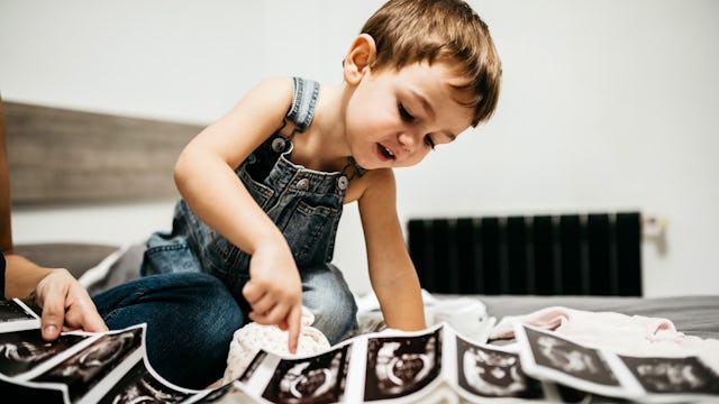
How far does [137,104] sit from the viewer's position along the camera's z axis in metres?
1.66

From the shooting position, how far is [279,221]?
0.84 metres

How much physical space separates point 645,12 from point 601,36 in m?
0.18

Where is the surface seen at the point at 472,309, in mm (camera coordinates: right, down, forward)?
(237, 225, 1002)

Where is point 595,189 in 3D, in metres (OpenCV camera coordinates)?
(1.00, -0.05, 2.02)

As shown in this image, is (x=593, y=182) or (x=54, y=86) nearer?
(x=54, y=86)

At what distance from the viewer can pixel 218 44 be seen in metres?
1.99

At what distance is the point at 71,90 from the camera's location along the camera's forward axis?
1.46 metres

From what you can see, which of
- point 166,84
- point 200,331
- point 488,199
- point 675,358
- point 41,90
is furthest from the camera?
point 488,199

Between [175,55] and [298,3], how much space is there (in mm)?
607

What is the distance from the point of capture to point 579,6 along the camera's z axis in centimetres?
201

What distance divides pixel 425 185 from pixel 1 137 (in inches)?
65.1

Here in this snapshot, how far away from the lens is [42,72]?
1.38 meters

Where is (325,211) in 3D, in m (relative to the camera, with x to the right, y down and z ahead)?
(-0.06, 0.02, 0.86)

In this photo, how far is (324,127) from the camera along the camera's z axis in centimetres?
81

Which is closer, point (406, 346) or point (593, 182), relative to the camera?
point (406, 346)

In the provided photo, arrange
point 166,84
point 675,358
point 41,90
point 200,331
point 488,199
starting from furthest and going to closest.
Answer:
point 488,199
point 166,84
point 41,90
point 200,331
point 675,358

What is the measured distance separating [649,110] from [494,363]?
1.87 meters

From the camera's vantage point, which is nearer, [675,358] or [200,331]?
[675,358]

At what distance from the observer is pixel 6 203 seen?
808mm

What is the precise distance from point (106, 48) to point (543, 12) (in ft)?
5.58

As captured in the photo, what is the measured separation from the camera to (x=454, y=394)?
0.43 metres

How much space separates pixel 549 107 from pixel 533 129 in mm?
116
